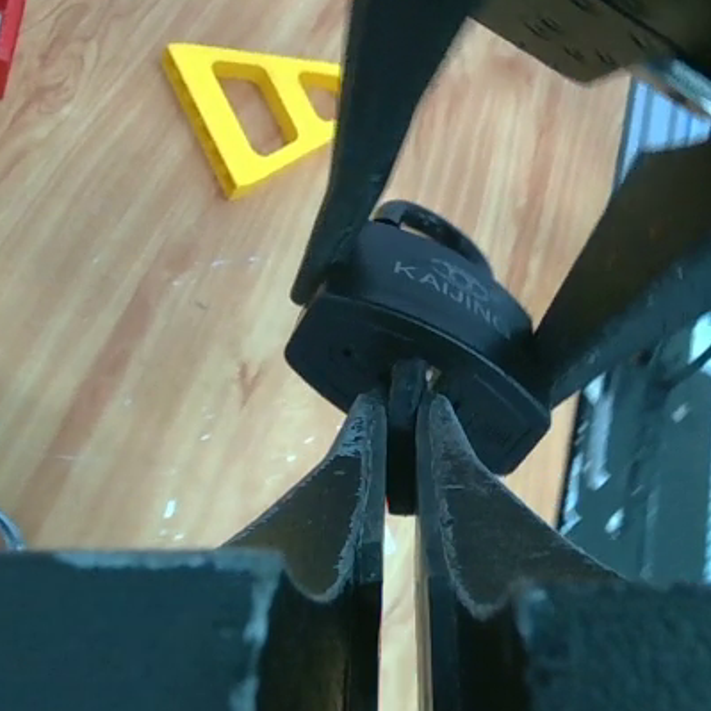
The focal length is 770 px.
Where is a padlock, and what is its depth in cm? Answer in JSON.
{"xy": [410, 302], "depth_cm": 16.2}
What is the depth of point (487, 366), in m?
0.16
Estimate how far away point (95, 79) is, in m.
0.42
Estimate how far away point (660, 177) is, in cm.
17.8
